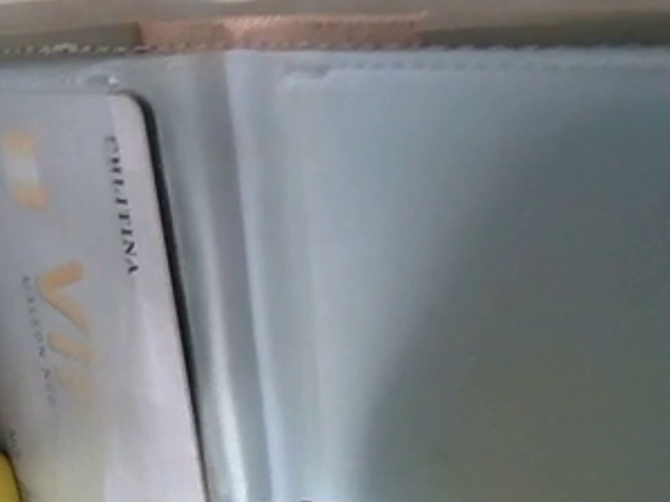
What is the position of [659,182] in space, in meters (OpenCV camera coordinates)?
(0.027, -0.006, 0.075)

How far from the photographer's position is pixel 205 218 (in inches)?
4.22

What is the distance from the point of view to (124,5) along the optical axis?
11.4 cm

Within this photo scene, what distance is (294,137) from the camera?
0.320 feet

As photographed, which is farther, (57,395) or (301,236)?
(57,395)

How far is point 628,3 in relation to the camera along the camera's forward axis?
7.7cm

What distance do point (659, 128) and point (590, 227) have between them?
11mm

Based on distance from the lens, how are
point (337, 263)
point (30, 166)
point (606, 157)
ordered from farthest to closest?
1. point (30, 166)
2. point (337, 263)
3. point (606, 157)

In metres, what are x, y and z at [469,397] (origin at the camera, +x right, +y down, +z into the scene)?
(0.014, 0.015, 0.093)

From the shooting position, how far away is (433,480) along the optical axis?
0.325 ft

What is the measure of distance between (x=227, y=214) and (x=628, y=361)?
49mm

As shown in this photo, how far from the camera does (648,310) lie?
7.9cm

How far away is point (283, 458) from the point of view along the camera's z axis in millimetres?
113

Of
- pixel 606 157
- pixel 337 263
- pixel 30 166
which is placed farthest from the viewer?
pixel 30 166

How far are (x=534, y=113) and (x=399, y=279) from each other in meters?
0.024

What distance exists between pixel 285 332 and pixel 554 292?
35 millimetres

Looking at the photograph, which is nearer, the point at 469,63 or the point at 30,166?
the point at 469,63

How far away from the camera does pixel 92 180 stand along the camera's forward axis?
0.113m

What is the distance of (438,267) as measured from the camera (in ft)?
0.299

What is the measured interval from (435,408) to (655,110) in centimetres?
4.0

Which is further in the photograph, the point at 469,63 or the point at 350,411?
the point at 350,411

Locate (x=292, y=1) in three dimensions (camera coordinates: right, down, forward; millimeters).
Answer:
(-5, -28, 98)

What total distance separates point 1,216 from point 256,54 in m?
0.055
